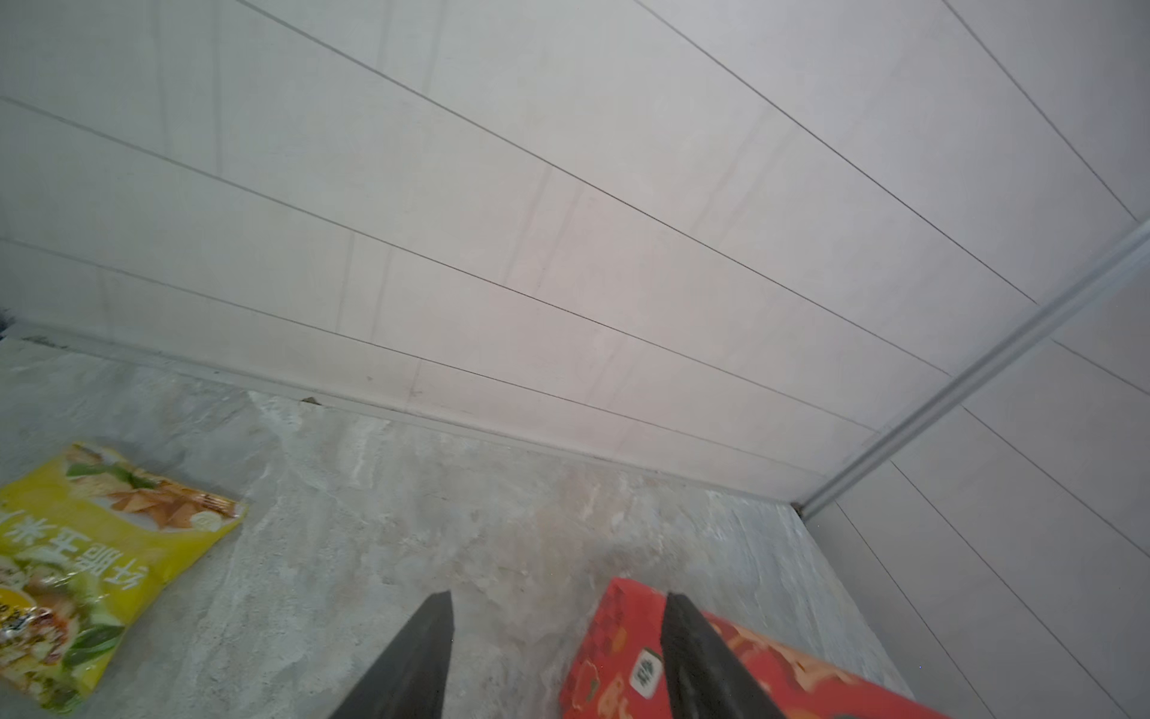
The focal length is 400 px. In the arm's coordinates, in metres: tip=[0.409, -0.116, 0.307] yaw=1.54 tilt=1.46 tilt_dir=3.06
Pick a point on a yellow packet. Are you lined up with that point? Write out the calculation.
Yellow packet: pixel (105, 528)
Where the gripper would land if it went straight down: below the picture
Error right in the picture ≈ -0.211 m
Error up in the picture ≈ 0.114 m
Picture right, in the arm's axes = (cos(yaw), sin(yaw)) = (cos(1.54), sin(1.54)) = (0.031, 1.000)
Picture up, in the arm's axes = (-sin(yaw), cos(yaw)) = (-1.000, 0.031)
Move = error right · picture right + error up · picture up = -0.211 · (0.031, 1.000) + 0.114 · (-1.000, 0.031) = (-0.121, -0.207) m
Goal = tip + move = (0.409, -0.116) + (-0.121, -0.207) = (0.288, -0.323) m
Length of the move = √((-0.121)² + (-0.207)²) = 0.240 m
Lined up (within 0.02 m)? 0.240 ≥ 0.02, so no
